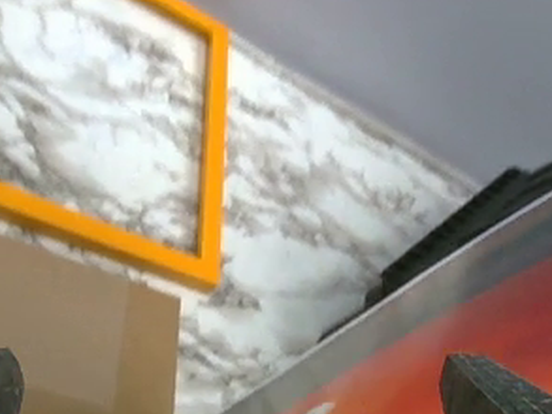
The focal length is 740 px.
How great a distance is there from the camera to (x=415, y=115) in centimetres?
100.7

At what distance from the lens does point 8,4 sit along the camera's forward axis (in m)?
0.68

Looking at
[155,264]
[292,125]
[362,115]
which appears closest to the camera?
[155,264]

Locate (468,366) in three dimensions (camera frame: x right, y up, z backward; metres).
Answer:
(0.035, -0.029, -0.134)

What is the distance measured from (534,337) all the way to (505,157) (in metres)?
0.85

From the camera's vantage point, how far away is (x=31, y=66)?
65.9 centimetres

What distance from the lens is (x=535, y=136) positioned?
1.04 m

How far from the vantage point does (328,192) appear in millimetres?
853

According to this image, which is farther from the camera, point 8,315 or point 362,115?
point 362,115

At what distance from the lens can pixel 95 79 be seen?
0.70 meters

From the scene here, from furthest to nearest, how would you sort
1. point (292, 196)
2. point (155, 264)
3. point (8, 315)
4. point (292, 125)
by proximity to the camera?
point (292, 125), point (292, 196), point (155, 264), point (8, 315)

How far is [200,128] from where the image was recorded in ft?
2.50

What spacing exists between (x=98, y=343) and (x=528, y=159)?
735 millimetres

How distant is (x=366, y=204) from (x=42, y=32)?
0.41 metres

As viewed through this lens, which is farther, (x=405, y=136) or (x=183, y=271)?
(x=405, y=136)

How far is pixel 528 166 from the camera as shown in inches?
42.80

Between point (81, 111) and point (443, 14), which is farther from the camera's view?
point (443, 14)

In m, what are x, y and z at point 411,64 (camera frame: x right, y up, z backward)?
(0.167, 0.174, -0.934)

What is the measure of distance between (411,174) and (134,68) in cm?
41.7

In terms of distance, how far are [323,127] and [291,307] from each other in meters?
0.27

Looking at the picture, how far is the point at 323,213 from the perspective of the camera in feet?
2.71

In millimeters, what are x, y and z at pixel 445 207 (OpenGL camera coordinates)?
(229, -3, -1006)

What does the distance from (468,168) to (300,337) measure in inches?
19.43
